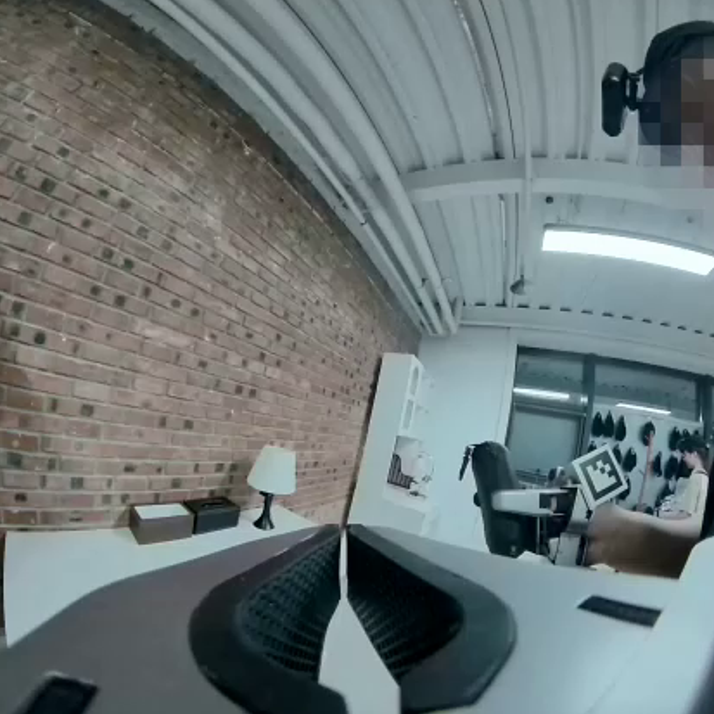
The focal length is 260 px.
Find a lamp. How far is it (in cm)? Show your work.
Position in the image: (272, 476)
Endpoints: (251, 487), (294, 487)
Span in pixels = 294 − 251 = 43 px
Real span ≈ 18.3 cm
Distance from the camera = focal length × real span ÷ span in pixels = 260 × 18.3 ÷ 43 = 110.7 cm
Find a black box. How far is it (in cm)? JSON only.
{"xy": [213, 514], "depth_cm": 90.5}
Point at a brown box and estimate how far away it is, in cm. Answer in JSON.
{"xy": [159, 522], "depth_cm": 71.9}
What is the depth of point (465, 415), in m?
2.76
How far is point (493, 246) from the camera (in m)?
1.93
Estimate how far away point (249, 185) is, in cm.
97.2
